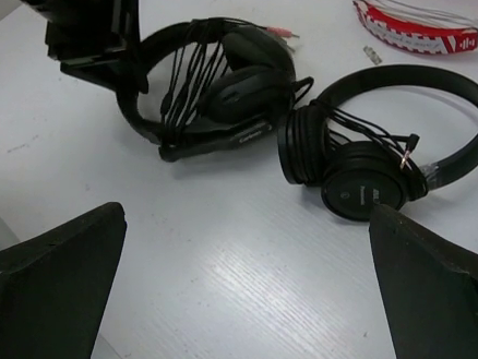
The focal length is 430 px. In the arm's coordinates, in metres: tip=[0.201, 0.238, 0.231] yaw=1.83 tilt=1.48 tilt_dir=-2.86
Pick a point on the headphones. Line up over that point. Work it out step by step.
Headphones: at (359, 174)
Going straight down, the gripper lands at: (321, 343)
Gap right in the image ≈ 0.044 m
Gap up in the image ≈ 0.109 m
Image right, in the arm's axes = (cos(yaw), sin(yaw)) = (cos(1.83), sin(1.83)) = (-0.256, 0.967)
Image up, in the arm's axes = (-sin(yaw), cos(yaw)) = (-0.967, -0.256)
Move = gap right * image right + gap up * image up = 0.044 * (-0.256, 0.967) + 0.109 * (-0.967, -0.256) = (-0.117, 0.015) m
Target = tip + move = (0.201, 0.238) + (-0.117, 0.015) = (0.084, 0.253) m
Distance to move = sqrt((-0.117)^2 + 0.015^2) = 0.118 m
Lined up before moving (within 0.02 m)? 0.118 >= 0.02, so no
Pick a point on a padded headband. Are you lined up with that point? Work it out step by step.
Padded headband: at (444, 172)
Going straight down, the gripper lands at: (321, 343)
Gap right in the image ≈ 0.109 m
Gap up in the image ≈ 0.110 m
Image right, in the arm's axes = (cos(yaw), sin(yaw)) = (cos(1.83), sin(1.83)) = (-0.256, 0.967)
Image up, in the arm's axes = (-sin(yaw), cos(yaw)) = (-0.967, -0.256)
Move = gap right * image right + gap up * image up = 0.109 * (-0.256, 0.967) + 0.110 * (-0.967, -0.256) = (-0.134, 0.077) m
Target = tip + move = (0.201, 0.238) + (-0.134, 0.077) = (0.067, 0.315) m
Distance to move = sqrt((-0.134)^2 + 0.077^2) = 0.155 m
Lined up (within 0.02 m)? 0.155 >= 0.02, so no
